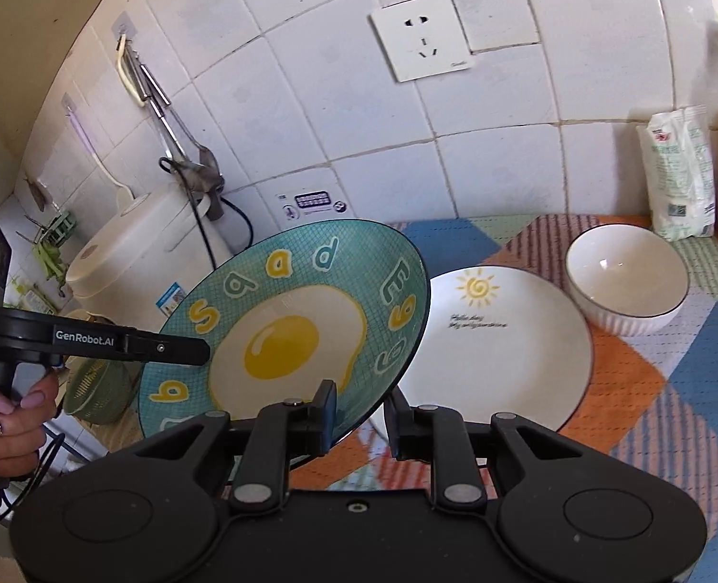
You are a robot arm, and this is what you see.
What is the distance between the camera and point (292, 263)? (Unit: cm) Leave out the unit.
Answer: 24.4
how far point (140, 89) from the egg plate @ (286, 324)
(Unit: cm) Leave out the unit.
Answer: 48.0
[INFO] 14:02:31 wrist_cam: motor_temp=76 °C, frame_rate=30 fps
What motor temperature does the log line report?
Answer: 76 °C
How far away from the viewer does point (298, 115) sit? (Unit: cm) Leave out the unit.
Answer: 42.8
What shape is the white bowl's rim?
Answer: Round
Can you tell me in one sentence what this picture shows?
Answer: A black gripper holds a teal plate with a fried egg design over a kitchen counter that also has a white plate and a small bowl on it.
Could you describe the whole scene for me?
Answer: This is a kitchen counter with a colorful patchwork-style cloth and a white tiled wall behind it. A teal plate decorated with a fried egg and letters is held up by black grippers, with a white plate, a white bowl and a soft white package to the right. On the left, utensils hang on the wall above a white lidded appliance, and part of a person's hand is visible.
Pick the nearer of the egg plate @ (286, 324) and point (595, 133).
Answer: egg plate @ (286, 324)
